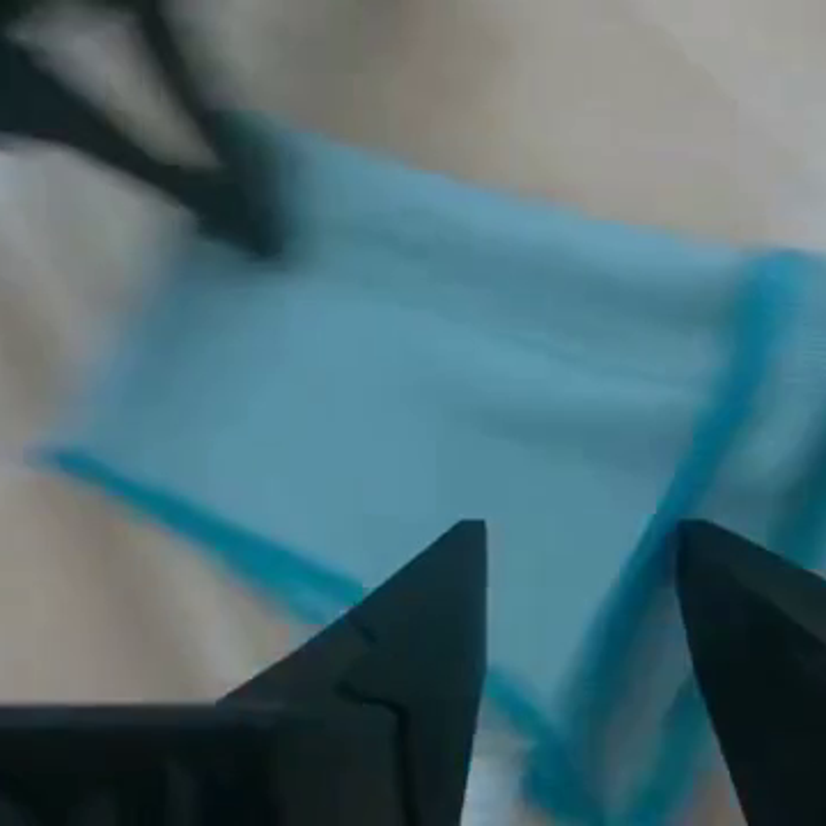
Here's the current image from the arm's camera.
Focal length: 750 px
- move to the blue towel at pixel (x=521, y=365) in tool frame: 0.9 cm to the left, 0.3 cm up, 7.9 cm forward
